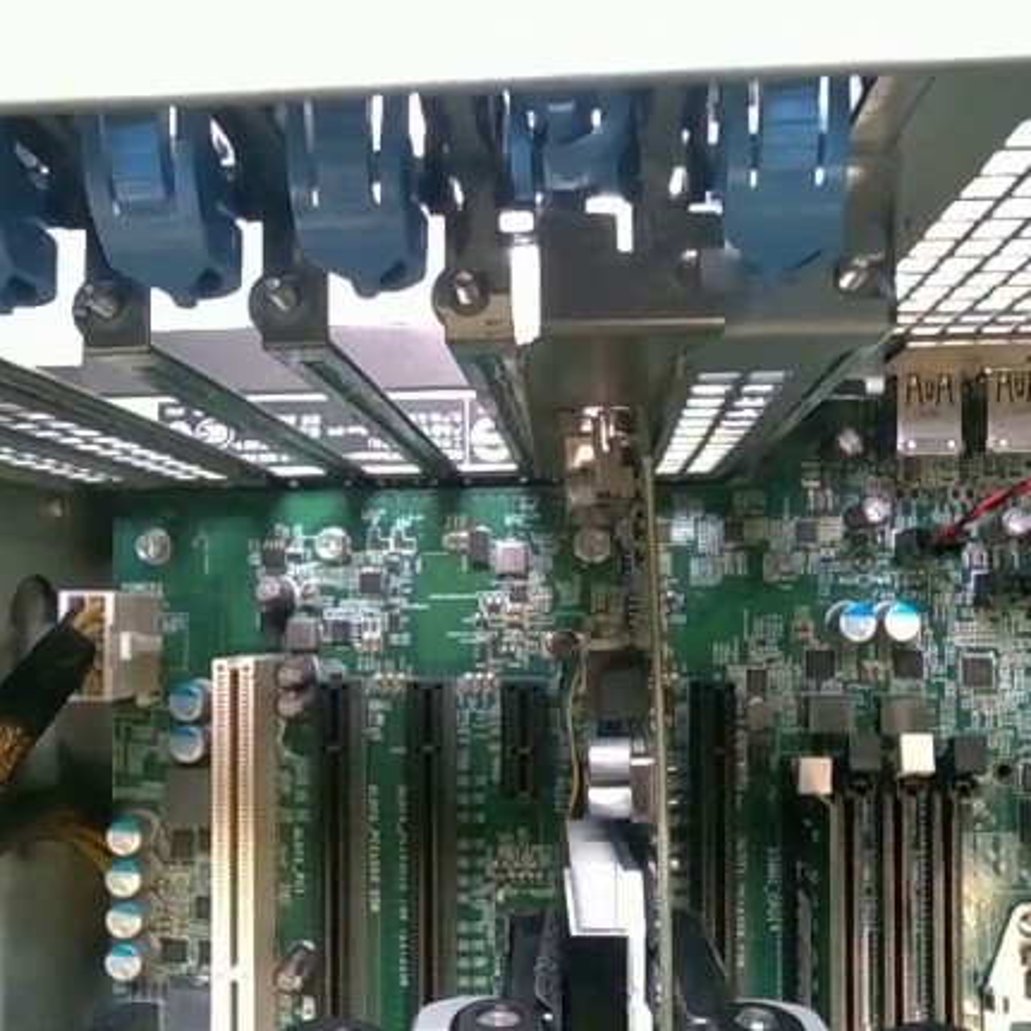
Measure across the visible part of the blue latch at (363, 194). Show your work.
Physical size ≈ 1.1 cm
Edge pixels: (292, 203), (413, 189)
Apparent size = √((413 − 292)² + (203 − 189)²) = 122 px
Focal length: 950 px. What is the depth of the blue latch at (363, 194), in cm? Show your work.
Depth = focal length × physical size / apparent size = 950 × 1.1 / 122 = 8.6 cm
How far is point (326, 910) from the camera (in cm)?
20.9
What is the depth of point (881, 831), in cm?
20.1
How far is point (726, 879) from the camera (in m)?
0.202
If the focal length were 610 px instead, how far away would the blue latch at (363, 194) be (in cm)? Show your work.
Depth = focal length × physical size / apparent size = 610 × 1.1 / 122 = 5.5 cm
